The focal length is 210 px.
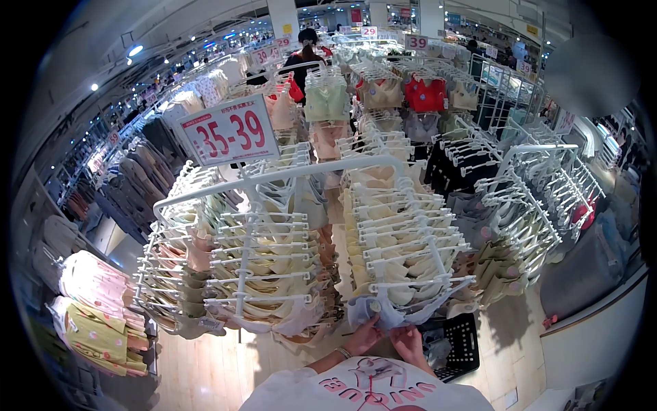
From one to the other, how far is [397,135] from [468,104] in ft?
3.88

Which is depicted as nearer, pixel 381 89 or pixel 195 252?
pixel 195 252

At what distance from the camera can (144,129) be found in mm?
1838

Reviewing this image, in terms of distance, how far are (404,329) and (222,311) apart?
1.736ft

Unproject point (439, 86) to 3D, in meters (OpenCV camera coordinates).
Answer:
(0.817, -0.966, 1.247)

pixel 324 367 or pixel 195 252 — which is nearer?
pixel 324 367

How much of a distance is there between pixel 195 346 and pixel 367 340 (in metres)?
1.76

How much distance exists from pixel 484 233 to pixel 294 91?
1.57 metres

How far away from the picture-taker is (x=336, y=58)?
200.3cm

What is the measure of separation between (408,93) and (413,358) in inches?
64.70

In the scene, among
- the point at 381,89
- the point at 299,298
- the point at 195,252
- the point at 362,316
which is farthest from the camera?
the point at 381,89

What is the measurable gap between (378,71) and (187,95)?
8.983 feet

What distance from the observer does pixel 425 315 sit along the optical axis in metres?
0.47

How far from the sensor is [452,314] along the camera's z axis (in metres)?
0.76

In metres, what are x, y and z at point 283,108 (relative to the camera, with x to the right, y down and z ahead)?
(-0.325, -0.694, 1.254)

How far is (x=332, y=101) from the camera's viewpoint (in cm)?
120.6

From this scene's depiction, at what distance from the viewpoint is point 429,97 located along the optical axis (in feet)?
4.20

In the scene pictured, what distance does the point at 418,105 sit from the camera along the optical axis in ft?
4.32

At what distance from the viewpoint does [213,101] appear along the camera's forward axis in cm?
302.6

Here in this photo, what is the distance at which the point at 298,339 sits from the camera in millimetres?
779

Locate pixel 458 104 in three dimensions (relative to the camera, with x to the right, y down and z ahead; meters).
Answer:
(1.028, -0.881, 1.331)

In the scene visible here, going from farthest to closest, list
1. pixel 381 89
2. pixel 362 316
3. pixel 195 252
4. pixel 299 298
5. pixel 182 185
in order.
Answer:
1. pixel 381 89
2. pixel 182 185
3. pixel 195 252
4. pixel 362 316
5. pixel 299 298

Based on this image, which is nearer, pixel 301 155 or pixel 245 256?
pixel 245 256
